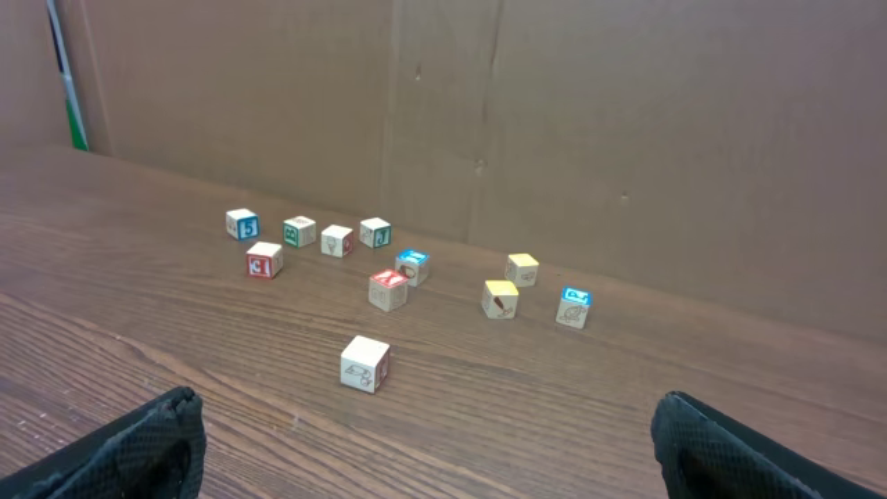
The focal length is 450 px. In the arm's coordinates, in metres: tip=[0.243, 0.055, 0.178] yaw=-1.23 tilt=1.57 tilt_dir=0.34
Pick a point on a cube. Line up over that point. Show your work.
Cube: pixel (362, 369)
Where the gripper would land: below the image
Gap right in the image ≈ -0.042 m
Gap up in the image ≈ 0.210 m
Image right, in the arm's axes = (cos(yaw), sin(yaw)) = (cos(-1.23), sin(-1.23)) = (0.334, -0.942)
Image up, in the arm's axes = (-sin(yaw), cos(yaw)) = (0.942, 0.334)
Move = gap right × image right + gap up × image up = -0.042 × (0.334, -0.942) + 0.210 × (0.942, 0.334) = (0.184, 0.110) m
Target = tip + move = (0.243, 0.055) + (0.184, 0.110) = (0.427, 0.165) m
Distance to move = √(0.184² + 0.110²) = 0.214 m
Lined up already (within 0.02 m)? 0.214 ≥ 0.02, so no
